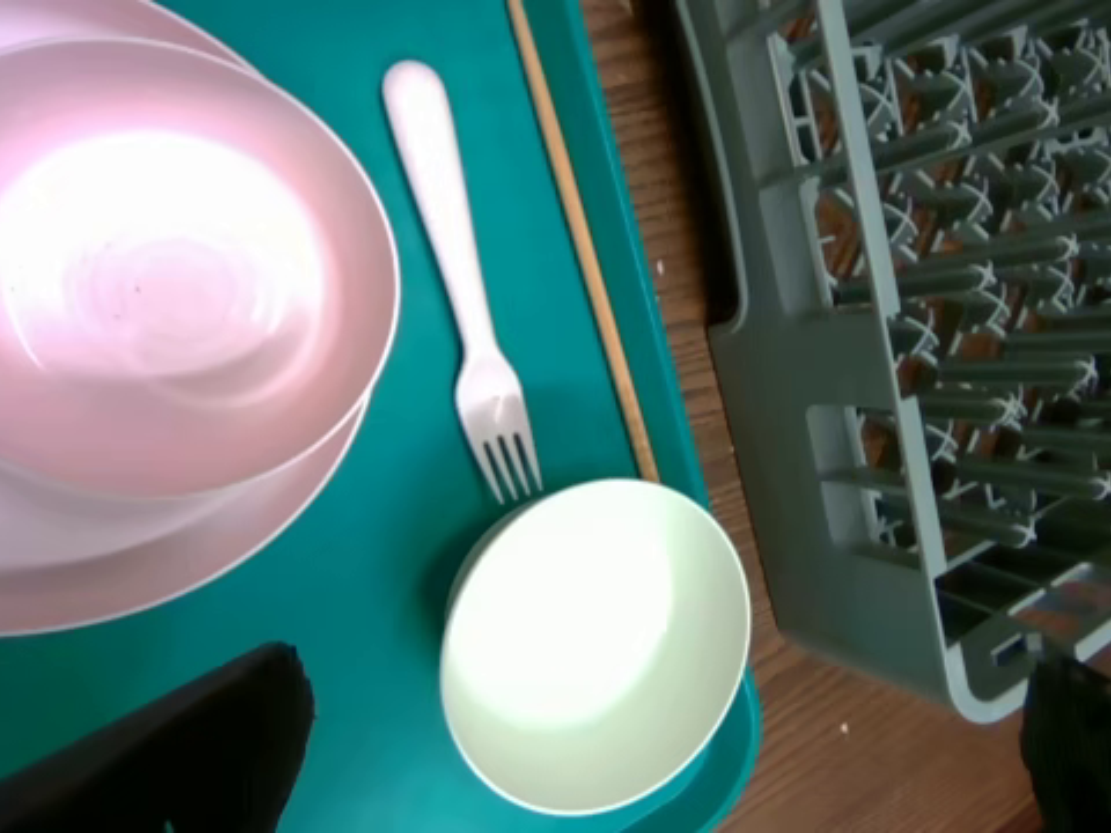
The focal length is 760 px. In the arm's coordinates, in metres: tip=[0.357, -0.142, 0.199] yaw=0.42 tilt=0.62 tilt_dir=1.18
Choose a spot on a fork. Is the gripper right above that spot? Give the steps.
Fork: at (422, 123)
Where the gripper would land: (408, 487)
Gap right in the image ~ 0.003 m
Gap up in the image ~ 0.129 m
Image right, in the arm's axes = (cos(yaw), sin(yaw)) = (cos(0.42), sin(0.42)) = (0.913, 0.408)
Image up, in the arm's axes = (-sin(yaw), cos(yaw)) = (-0.408, 0.913)
Move = gap right * image right + gap up * image up = 0.003 * (0.913, 0.408) + 0.129 * (-0.408, 0.913) = (-0.050, 0.119) m
Target = tip + move = (0.357, -0.142) + (-0.050, 0.119) = (0.307, -0.023) m
Length of the move = sqrt((-0.050)**2 + 0.119**2) = 0.129 m
Lined up (within 0.02 m)? 0.129 >= 0.02, so no
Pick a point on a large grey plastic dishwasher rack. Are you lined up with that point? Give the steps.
Large grey plastic dishwasher rack: at (1061, 369)
Where the gripper would land: (408, 487)
Gap right in the image ~ 0.250 m
Gap up in the image ~ 0.047 m
Image right, in the arm's axes = (cos(yaw), sin(yaw)) = (cos(0.42), sin(0.42)) = (0.913, 0.408)
Image up, in the arm's axes = (-sin(yaw), cos(yaw)) = (-0.408, 0.913)
Move = gap right * image right + gap up * image up = 0.250 * (0.913, 0.408) + 0.047 * (-0.408, 0.913) = (0.209, 0.145) m
Target = tip + move = (0.357, -0.142) + (0.209, 0.145) = (0.566, 0.003) m
Length of the move = sqrt(0.209**2 + 0.145**2) = 0.254 m
Lined up (within 0.02 m)? 0.254 >= 0.02, so no
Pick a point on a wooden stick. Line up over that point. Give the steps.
Wooden stick: at (561, 163)
Where the gripper would land: (408, 487)
Gap right in the image ~ 0.057 m
Gap up in the image ~ 0.125 m
Image right, in the arm's axes = (cos(yaw), sin(yaw)) = (cos(0.42), sin(0.42)) = (0.913, 0.408)
Image up, in the arm's axes = (-sin(yaw), cos(yaw)) = (-0.408, 0.913)
Move = gap right * image right + gap up * image up = 0.057 * (0.913, 0.408) + 0.125 * (-0.408, 0.913) = (0.001, 0.137) m
Target = tip + move = (0.357, -0.142) + (0.001, 0.137) = (0.358, -0.005) m
Length of the move = sqrt(0.001**2 + 0.137**2) = 0.137 m
Lined up already (within 0.02 m)? 0.137 >= 0.02, so no
